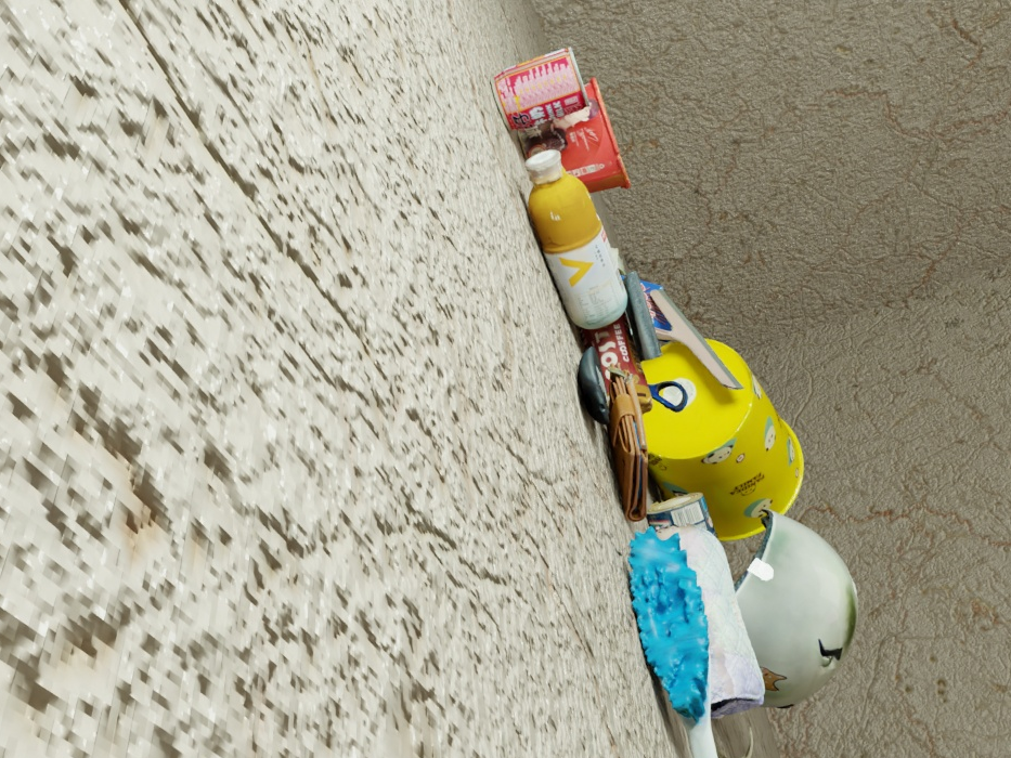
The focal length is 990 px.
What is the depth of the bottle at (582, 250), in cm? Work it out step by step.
Edge pixels: (539, 151), (609, 325)
Real size across the view ≈ 19.4 cm
Size in pixels = √((609 − 539)² + (325 − 151)²) = 188 px
Depth = focal length × real size / size in pixels = 990 × 19.4 / 188 = 102.2 cm
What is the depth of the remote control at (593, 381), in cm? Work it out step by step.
Edge pixels: (586, 348), (604, 424)
Real size across the view ≈ 7.7 cm
Size in pixels = √((604 − 586)² + (424 − 348)²) = 78 px
Depth = focal length × real size / size in pixels = 990 × 7.7 / 78 = 97.7 cm
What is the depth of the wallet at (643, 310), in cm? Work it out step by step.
Edge pixels: (629, 271), (652, 359)
Real size across the view ≈ 10.2 cm
Size in pixels = √((652 − 629)² + (359 − 271)²) = 91 px
Depth = focal length × real size / size in pixels = 990 × 10.2 / 91 = 111.0 cm
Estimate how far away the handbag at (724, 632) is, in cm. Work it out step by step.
Edge pixels: (685, 526), (742, 712)
Real size across the view ≈ 20.6 cm
Size in pixels = √((742 − 685)² + (712 − 526)²) = 195 px
Depth = focal length × real size / size in pixels = 990 × 20.6 / 195 = 104.6 cm
